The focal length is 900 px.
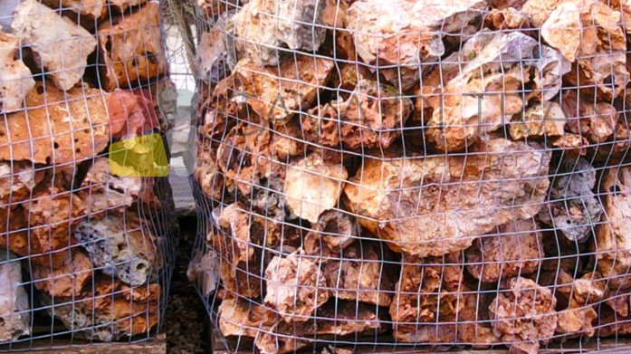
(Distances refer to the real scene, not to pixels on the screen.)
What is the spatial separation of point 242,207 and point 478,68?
101 centimetres

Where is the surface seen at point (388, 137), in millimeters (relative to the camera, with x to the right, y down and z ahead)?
(250, -136, 3062)

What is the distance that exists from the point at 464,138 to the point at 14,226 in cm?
161

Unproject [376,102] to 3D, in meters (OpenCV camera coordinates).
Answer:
(0.20, -0.25, 3.02)

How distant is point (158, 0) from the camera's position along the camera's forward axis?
146 inches

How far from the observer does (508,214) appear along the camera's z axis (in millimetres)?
3145

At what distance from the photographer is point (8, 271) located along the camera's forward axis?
3.36m

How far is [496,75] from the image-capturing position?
299cm

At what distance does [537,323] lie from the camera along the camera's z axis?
331 cm

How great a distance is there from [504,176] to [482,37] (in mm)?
482

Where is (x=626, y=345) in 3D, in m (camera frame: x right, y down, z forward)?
(1.18, 0.64, 3.40)

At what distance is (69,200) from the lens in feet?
10.7

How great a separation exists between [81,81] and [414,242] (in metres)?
1.33

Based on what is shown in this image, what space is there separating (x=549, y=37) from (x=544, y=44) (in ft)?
0.12

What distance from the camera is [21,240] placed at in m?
3.29

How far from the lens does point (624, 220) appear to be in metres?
3.28

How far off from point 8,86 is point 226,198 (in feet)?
2.86

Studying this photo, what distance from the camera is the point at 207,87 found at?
3.70 metres
